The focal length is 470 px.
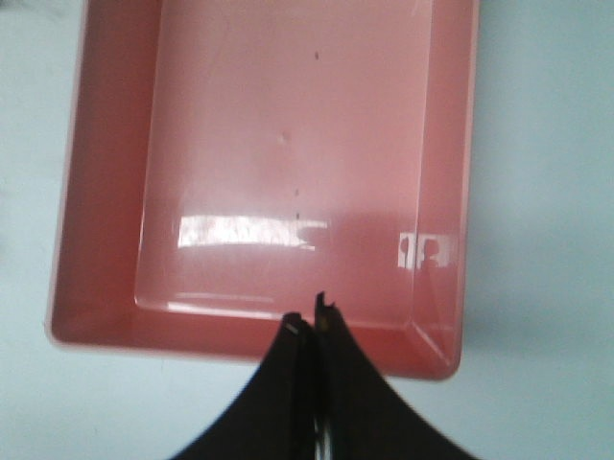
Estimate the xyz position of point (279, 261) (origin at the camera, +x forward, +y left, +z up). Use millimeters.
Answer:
(370, 19, -33)

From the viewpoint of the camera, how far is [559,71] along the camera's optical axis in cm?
37.6

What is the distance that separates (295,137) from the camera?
37.7 cm

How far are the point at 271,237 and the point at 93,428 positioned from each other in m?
0.206

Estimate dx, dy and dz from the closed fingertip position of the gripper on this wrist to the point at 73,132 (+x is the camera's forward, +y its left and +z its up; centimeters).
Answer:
(16.6, 14.0, 8.3)

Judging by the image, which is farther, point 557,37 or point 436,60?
point 557,37

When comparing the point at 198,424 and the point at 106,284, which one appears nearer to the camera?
the point at 106,284

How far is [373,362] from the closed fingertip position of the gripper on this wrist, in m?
0.176

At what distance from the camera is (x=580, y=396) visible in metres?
0.361

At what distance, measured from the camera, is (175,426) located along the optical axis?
374 millimetres

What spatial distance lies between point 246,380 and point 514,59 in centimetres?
33.1

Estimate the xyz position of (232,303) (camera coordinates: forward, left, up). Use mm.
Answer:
(368, 56, -66)

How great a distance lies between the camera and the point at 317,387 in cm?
10.2

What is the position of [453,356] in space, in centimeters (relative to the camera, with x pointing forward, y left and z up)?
(26.2, -8.2, -7.6)

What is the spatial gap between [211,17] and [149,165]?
13.0cm

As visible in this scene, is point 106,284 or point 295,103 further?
point 295,103

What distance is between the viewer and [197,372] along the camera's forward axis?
0.374m

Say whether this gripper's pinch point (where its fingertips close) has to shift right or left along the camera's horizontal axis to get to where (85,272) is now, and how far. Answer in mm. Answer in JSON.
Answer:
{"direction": "left", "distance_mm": 143}

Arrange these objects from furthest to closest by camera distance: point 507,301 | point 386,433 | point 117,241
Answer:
point 507,301 > point 117,241 > point 386,433

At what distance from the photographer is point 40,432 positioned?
0.378 meters

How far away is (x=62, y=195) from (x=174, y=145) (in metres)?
0.116

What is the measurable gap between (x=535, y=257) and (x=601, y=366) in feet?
0.311

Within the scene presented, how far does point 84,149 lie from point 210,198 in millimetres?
106

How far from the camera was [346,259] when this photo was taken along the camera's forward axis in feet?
1.211

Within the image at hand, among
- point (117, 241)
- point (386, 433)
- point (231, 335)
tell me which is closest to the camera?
point (386, 433)

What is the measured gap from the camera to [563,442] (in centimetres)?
36.0

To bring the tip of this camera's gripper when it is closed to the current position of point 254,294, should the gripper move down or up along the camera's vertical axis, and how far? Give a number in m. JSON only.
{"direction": "down", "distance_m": 0.027}
